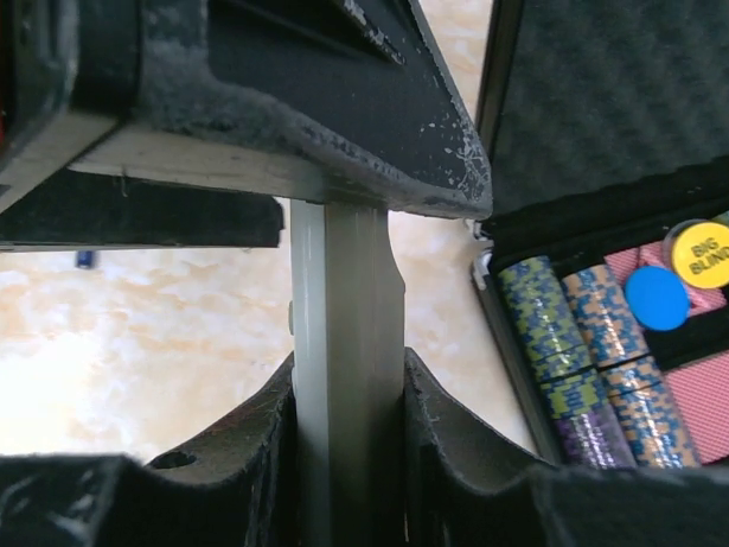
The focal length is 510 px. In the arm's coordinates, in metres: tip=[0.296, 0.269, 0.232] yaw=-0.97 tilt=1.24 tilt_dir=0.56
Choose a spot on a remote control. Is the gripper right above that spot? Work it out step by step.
Remote control: pixel (341, 309)
Where the gripper would land: (356, 358)
Offset right in the picture: about -0.007 m
Offset up in the picture: about -0.005 m (measured parallel to the ground, though from here the point appears above the landing spot)
Picture right, in the arm's axes = (cos(yaw), sin(yaw)) = (cos(-0.97), sin(-0.97)) = (0.565, -0.825)
Picture up, in the arm's axes = (-sin(yaw), cos(yaw)) = (0.825, 0.565)
Move = offset right * picture right + offset up * picture up = -0.007 * (0.565, -0.825) + (-0.005) * (0.825, 0.565) = (-0.008, 0.003) m
Goal = tip + move = (0.296, 0.269) + (-0.008, 0.003) = (0.288, 0.272) m
Length of the move = sqrt((-0.008)^2 + 0.003^2) = 0.009 m
Lined up (within 0.02 m)? 0.009 < 0.02, so yes
